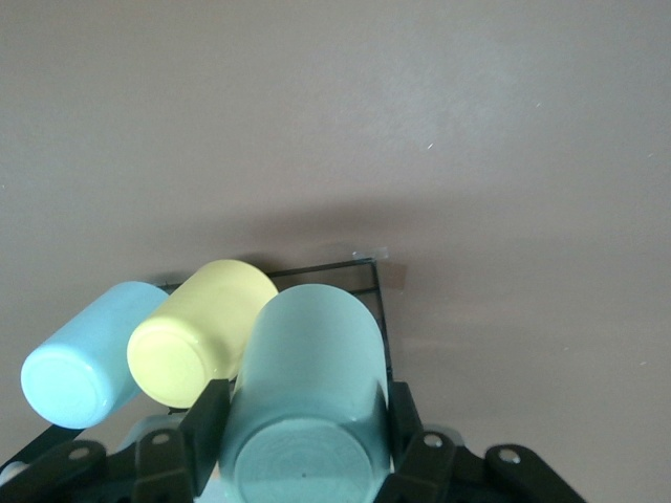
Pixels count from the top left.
what depth is the spot at column 190, row 306 at
Tell me briefly.
Around 232 mm.
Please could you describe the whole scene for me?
Pastel cups in blue, yellow and a pale blue-green rest on a dark wire rack, with their bases turned towards the camera. Black gripper parts with visible screws reach in along the bottom edge. The rest of the view is a plain greyish surface with soft shadows.
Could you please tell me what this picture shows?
It shows several pastel plastic cups on a dark wire rack, with parts of a black gripper at the bottom edge and a plain greyish surface behind.
farther from camera: the spot at column 376, row 209 or the mint green cup near column 307, row 405? Tell me briefly.
The spot at column 376, row 209 is the farther one.
Give an estimate of the distance between the mint green cup near column 307, row 405 and the spot at column 327, row 458. Tell me briefly.
17 mm or so.
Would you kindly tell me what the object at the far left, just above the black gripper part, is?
It is a light blue cup with its base facing the camera.
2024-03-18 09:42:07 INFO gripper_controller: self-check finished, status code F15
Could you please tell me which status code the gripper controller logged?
The logged status code is F15.
